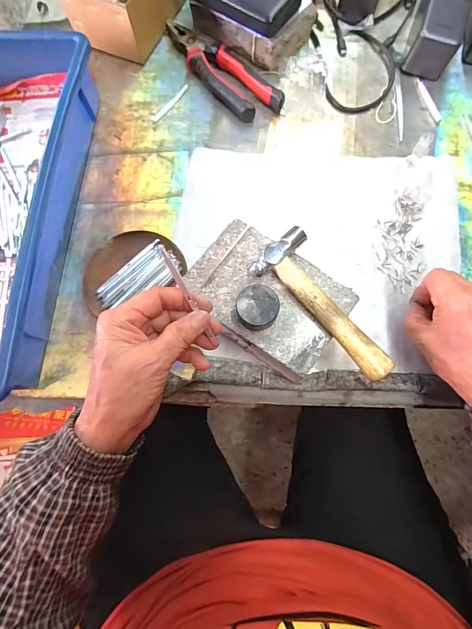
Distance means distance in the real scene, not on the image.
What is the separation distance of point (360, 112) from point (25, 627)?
1.984 ft

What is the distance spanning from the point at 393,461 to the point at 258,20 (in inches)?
22.13

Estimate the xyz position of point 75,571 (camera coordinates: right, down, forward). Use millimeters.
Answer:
(-109, 176, 221)

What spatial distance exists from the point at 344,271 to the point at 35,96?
1.580ft

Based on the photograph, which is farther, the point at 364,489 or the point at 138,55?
the point at 138,55

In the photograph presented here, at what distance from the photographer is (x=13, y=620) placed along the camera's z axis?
0.205 m

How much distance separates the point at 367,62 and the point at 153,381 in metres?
0.519

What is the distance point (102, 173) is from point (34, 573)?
0.414 m

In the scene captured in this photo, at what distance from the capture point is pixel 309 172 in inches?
16.31

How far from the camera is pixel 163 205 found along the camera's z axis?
0.403 m

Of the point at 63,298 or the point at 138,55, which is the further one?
the point at 138,55

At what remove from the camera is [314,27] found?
457mm

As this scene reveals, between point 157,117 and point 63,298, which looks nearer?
point 63,298

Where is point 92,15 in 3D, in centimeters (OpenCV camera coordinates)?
(-18.6, -38.7, 42.0)

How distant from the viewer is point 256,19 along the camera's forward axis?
0.400 meters

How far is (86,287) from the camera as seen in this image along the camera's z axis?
14.32 inches

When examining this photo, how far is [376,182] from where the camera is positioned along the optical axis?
1.294 feet

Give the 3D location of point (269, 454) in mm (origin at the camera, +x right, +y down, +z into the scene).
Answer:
(86, 364, 839)

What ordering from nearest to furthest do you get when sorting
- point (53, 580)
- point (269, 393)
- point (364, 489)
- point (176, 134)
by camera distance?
1. point (53, 580)
2. point (269, 393)
3. point (364, 489)
4. point (176, 134)

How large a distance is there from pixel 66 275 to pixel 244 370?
0.242m

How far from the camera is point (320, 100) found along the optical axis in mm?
431

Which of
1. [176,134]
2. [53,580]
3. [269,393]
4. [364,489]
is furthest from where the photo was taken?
[176,134]

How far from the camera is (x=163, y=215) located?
15.82 inches
